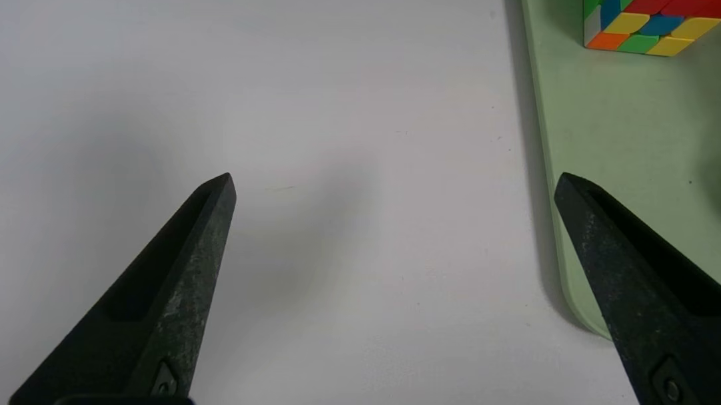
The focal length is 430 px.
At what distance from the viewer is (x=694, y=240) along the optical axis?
9.57 inches

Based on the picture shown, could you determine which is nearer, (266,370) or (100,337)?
(100,337)

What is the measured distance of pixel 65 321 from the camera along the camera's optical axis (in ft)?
0.748

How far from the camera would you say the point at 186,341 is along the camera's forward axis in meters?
0.085

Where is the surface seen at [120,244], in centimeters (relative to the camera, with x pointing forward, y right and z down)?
(23.6, -13.3, 2.3)

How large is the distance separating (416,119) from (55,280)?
221 millimetres

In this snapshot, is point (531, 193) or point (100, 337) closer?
point (100, 337)

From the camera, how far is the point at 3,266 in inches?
9.15

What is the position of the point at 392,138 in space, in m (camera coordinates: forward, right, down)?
(0.251, 0.019, -0.038)

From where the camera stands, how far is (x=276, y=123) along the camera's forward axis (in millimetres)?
251

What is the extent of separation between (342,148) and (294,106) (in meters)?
0.038

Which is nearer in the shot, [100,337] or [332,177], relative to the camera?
[100,337]

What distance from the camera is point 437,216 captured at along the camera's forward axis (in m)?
0.243

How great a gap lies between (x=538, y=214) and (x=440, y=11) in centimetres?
13.8

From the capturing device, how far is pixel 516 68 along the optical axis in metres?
0.262

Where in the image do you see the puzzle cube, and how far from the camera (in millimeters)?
(664,0), 215 millimeters

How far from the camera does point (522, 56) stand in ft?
0.863

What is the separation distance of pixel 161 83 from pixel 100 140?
4.8cm
